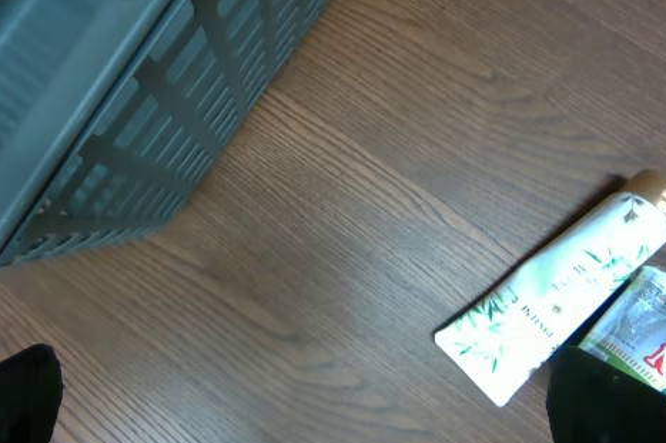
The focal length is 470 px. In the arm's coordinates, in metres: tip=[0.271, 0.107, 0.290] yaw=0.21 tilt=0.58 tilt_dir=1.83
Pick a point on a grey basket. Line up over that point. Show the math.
Grey basket: at (100, 60)
Spot straight below the gripper: (306, 291)
Error right in the picture ~ -0.059 m
Error up in the picture ~ 0.080 m
Picture right, in the arm's axes = (cos(yaw), sin(yaw)) = (cos(0.21), sin(0.21)) = (0.978, 0.208)
Picture up, in the arm's axes = (-sin(yaw), cos(yaw)) = (-0.208, 0.978)
Move = error right * picture right + error up * picture up = -0.059 * (0.978, 0.208) + 0.080 * (-0.208, 0.978) = (-0.074, 0.066) m
Target = tip + move = (0.271, 0.107) + (-0.074, 0.066) = (0.197, 0.173) m
Distance to move = sqrt((-0.074)**2 + 0.066**2) = 0.099 m
Lined up already (within 0.02 m)? 0.099 >= 0.02, so no
